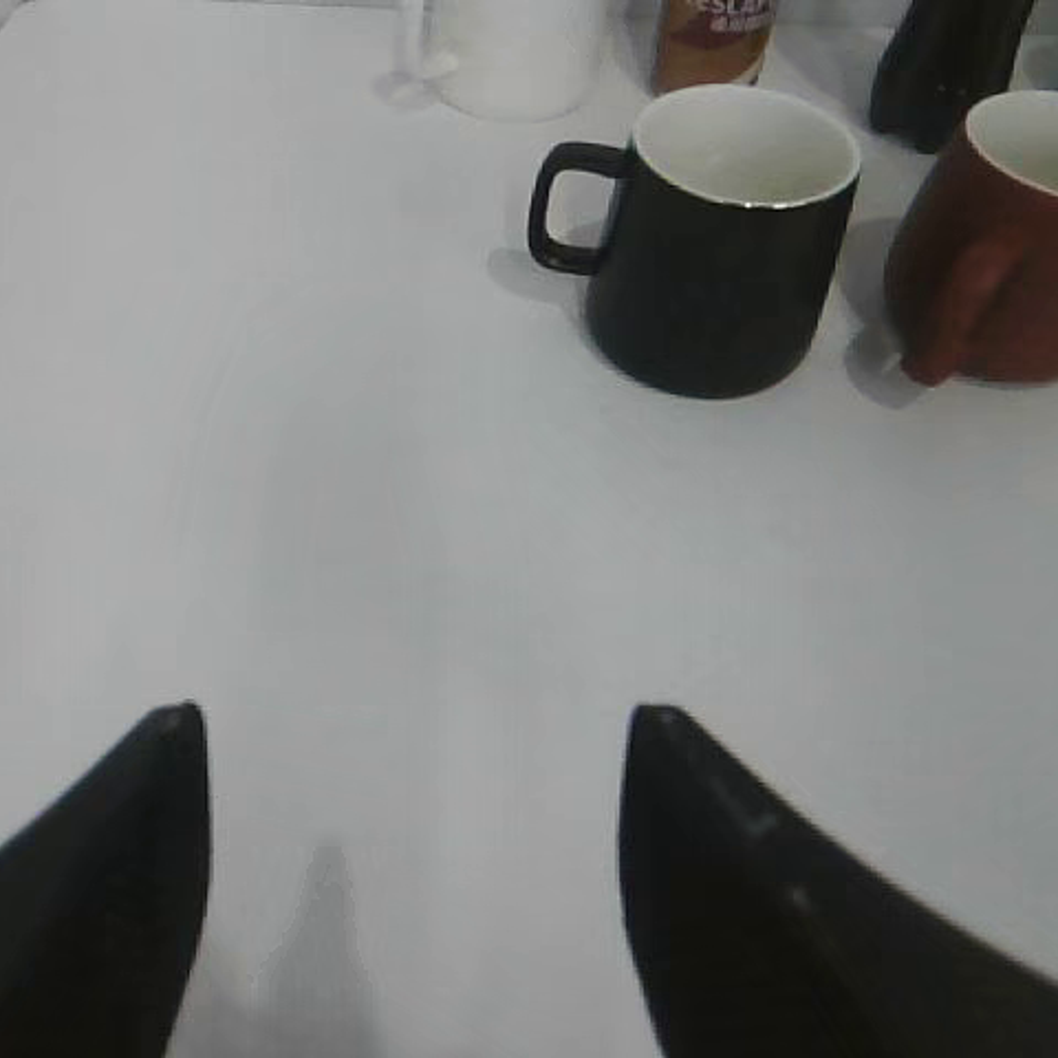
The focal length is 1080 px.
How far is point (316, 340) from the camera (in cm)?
44.0
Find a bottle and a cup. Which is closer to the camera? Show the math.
Bottle: at (948, 56), depth: about 51.1 cm
Cup: at (713, 263), depth: about 37.7 cm
Depths: 37.7 < 51.1
Closer: cup
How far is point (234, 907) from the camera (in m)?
0.285
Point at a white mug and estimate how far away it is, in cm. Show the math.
Position in the image: (508, 60)
Edge pixels: (406, 60), (598, 60)
Apparent size = 598 - 406 = 192 px
True size: about 10.0 cm
Depth = focal length * true size / apparent size = 1080 * 10.0 / 192 = 56.2 cm
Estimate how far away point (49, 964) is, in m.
0.072
